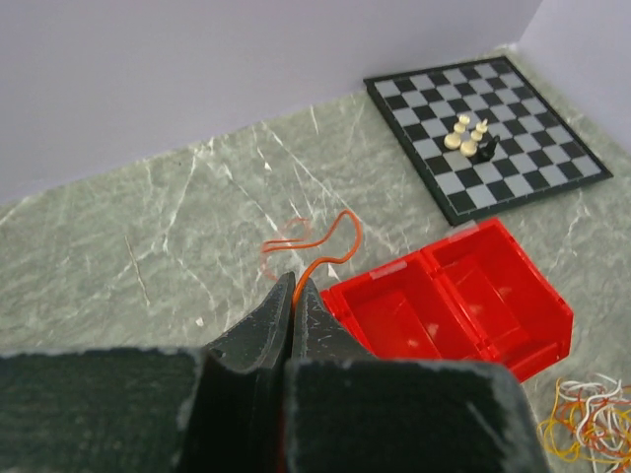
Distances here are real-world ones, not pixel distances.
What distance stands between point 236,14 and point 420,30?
13.31 inches

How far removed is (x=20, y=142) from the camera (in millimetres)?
467

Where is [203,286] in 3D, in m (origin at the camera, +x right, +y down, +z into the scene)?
(-0.139, 0.059, 0.484)

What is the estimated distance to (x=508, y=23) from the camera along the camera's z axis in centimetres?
75.5

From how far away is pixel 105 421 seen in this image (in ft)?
0.100

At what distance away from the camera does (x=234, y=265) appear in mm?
502

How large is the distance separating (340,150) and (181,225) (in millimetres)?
271

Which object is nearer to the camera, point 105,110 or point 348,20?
point 105,110

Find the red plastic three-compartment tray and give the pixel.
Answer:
(498, 349)

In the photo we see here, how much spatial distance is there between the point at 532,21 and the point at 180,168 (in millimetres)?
760

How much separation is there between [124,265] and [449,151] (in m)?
0.502

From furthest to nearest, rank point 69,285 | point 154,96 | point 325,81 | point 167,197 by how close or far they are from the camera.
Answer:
point 325,81 > point 167,197 > point 154,96 > point 69,285

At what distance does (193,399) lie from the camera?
0.035m

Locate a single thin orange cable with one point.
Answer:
(337, 260)

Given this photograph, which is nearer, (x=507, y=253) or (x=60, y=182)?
(x=507, y=253)

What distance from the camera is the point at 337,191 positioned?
577 mm

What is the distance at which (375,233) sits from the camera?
548 mm

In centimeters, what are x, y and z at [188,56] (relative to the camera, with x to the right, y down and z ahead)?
(-16.0, -23.2, 48.8)

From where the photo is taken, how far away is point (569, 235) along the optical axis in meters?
0.581
